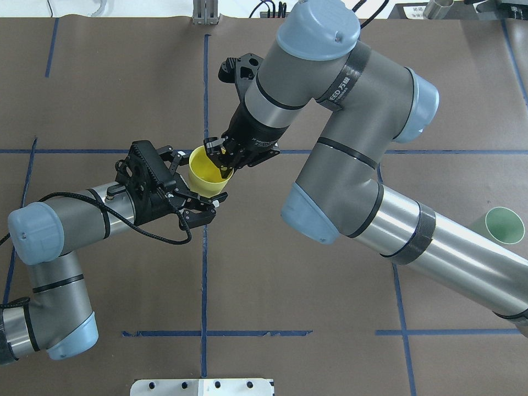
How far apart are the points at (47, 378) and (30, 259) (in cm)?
36.9
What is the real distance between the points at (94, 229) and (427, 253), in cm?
40.9
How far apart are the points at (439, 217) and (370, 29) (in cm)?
76.4
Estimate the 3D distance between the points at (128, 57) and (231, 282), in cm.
62.4
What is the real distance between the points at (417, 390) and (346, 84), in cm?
62.4
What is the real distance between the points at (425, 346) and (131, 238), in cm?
62.8
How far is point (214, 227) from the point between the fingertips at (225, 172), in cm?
18.7
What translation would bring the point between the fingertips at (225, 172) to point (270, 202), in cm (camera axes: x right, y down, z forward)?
10.4, 5.4, 17.4
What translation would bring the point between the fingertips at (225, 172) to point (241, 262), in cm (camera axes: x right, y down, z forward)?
3.6, 18.0, 12.5
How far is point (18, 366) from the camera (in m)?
0.732
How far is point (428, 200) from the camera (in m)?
0.857
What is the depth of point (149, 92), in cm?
95.2
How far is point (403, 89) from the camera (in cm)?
41.3
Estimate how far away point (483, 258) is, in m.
0.437
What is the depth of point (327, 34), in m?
0.380
